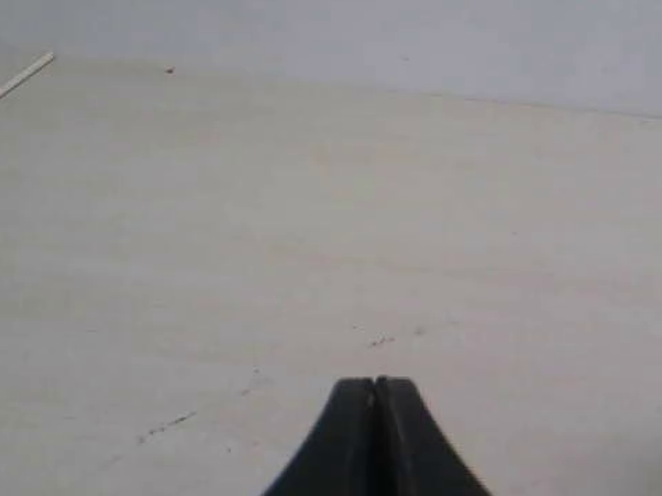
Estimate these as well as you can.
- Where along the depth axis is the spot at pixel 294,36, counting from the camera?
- 65.4 centimeters
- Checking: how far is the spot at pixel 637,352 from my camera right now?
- 37.9 centimeters
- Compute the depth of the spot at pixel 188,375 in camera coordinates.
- 35.8 centimeters
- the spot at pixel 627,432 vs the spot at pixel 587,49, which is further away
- The spot at pixel 587,49
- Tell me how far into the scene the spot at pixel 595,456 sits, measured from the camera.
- 32.1 centimeters
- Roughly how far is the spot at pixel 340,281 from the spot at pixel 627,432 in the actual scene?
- 18.3 centimeters
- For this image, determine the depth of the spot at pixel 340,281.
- 42.5 centimeters
